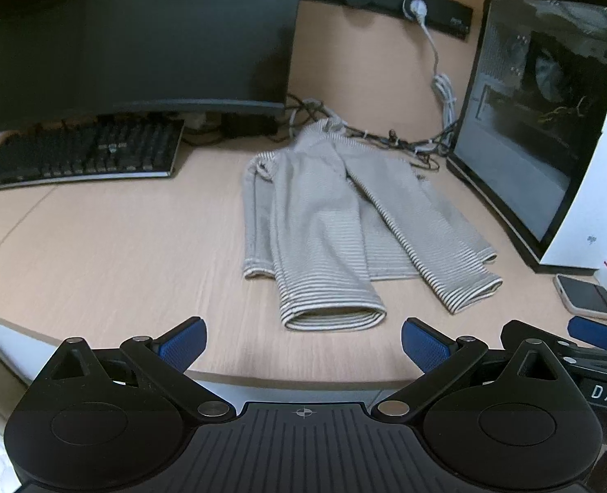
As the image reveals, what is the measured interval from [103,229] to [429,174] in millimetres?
551

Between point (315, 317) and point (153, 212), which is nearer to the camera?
point (315, 317)

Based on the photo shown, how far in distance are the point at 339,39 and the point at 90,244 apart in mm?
566

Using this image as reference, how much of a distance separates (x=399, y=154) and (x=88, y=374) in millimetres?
636

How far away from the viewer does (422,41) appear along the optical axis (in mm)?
505

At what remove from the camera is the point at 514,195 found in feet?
1.29

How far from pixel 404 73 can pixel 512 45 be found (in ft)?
0.83

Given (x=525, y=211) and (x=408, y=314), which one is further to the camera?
(x=525, y=211)

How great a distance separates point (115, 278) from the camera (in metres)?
0.25

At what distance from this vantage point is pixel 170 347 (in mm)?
100

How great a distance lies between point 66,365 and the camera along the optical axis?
0.07 meters

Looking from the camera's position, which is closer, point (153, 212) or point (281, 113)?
point (153, 212)

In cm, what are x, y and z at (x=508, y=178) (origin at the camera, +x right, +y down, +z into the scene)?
(33.4, -11.1, 40.9)

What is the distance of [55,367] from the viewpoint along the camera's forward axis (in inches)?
2.50

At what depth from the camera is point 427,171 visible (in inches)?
22.00

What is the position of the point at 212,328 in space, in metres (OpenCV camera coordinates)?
(-0.073, 0.066, 0.233)

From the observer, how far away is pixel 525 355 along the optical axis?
2.79 inches

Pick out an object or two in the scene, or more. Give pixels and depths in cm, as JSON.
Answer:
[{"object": "grey-and-white striped garment", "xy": [343, 225], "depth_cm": 31.3}, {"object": "wooden desk", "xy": [98, 262], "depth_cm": 26.2}, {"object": "dark monitor", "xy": [131, 41], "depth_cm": 32.9}]
